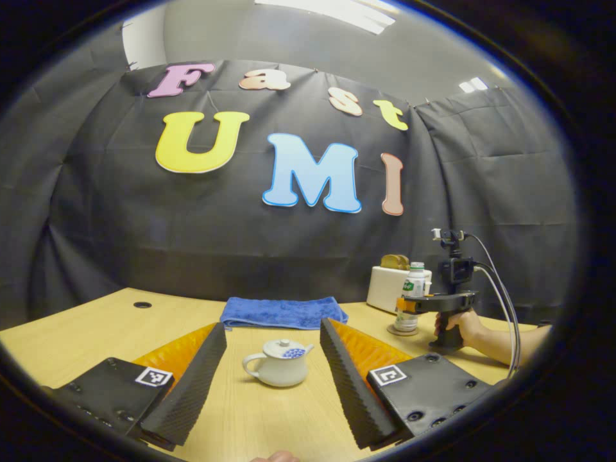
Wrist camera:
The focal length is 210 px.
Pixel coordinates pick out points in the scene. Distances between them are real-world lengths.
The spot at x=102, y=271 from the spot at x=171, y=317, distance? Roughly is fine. 16 inches
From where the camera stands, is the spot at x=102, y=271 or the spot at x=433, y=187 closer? the spot at x=102, y=271
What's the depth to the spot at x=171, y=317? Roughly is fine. 16 inches
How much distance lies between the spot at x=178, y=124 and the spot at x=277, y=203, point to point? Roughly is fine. 22 inches
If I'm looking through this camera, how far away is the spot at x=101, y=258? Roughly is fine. 18 inches
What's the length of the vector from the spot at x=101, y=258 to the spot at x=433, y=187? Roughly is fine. 61 inches
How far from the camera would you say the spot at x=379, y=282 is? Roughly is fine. 28 inches
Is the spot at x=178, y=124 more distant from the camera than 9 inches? yes
